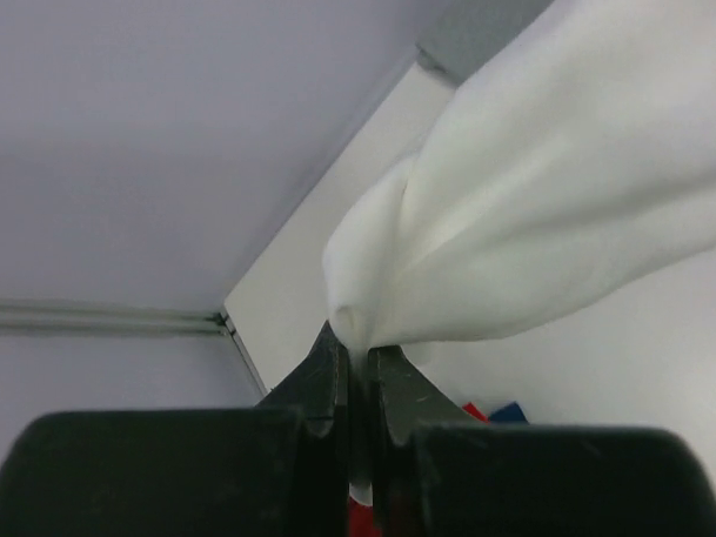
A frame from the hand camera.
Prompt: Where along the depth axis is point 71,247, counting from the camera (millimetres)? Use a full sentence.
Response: The z-distance from the camera to point 71,247 is 526 mm.

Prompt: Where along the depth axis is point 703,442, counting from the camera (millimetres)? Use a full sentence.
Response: The z-distance from the camera to point 703,442 is 357 mm.

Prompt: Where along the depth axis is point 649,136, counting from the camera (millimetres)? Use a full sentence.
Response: The z-distance from the camera to point 649,136 is 135 mm.

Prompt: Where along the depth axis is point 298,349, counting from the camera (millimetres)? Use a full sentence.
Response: The z-distance from the camera to point 298,349 is 621 mm.

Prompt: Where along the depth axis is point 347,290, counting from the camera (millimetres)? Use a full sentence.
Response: The z-distance from the camera to point 347,290 is 129 mm.

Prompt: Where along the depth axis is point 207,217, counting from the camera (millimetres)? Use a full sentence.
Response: The z-distance from the camera to point 207,217 is 603 mm.

